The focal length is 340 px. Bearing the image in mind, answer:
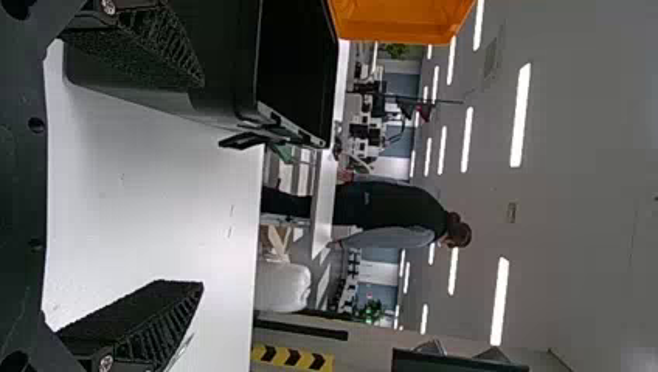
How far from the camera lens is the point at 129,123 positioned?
0.307 m

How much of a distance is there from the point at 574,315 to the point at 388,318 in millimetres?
8281

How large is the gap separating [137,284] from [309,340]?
265.5 cm

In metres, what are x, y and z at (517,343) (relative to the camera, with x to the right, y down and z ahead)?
(2.049, 1.734, 3.628)

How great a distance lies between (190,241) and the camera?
438 millimetres

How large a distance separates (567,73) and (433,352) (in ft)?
9.873

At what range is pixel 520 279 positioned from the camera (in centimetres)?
371.8

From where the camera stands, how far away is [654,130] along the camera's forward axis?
215.0 cm

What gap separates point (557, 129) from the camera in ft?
10.874

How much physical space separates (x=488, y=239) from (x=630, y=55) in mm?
3028

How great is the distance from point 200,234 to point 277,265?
2287mm

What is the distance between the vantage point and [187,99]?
10.06 inches

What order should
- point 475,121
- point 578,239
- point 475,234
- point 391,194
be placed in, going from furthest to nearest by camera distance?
point 475,121
point 475,234
point 578,239
point 391,194

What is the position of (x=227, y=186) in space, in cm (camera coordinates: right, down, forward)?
(-15.9, 0.4, 52.7)

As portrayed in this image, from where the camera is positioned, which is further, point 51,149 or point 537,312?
point 537,312

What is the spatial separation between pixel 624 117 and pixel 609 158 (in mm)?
316

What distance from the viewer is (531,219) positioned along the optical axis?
11.945ft

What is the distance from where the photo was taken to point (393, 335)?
2951 millimetres

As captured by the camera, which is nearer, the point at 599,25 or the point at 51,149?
the point at 51,149

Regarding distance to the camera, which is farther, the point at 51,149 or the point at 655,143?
the point at 655,143

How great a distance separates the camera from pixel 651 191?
2.118 meters

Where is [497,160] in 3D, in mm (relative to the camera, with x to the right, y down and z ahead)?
(2461, -353, 4904)

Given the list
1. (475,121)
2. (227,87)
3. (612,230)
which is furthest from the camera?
(475,121)
